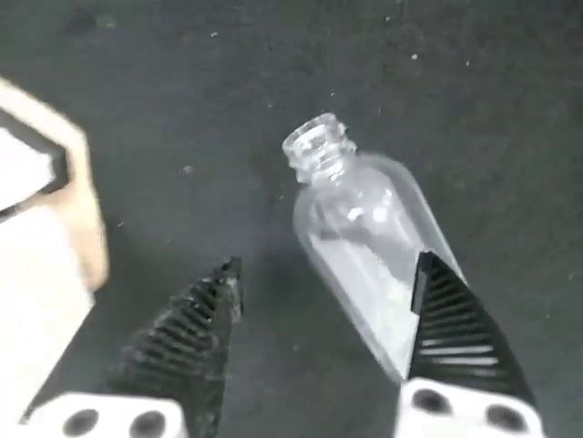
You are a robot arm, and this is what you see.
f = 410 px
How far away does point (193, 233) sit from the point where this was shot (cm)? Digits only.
15.7
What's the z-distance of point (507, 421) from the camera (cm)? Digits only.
7.2
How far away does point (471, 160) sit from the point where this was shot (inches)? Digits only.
5.9
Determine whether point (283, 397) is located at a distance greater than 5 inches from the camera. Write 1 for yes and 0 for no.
1
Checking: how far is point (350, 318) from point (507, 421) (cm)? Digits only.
11.0
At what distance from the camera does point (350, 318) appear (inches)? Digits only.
7.1
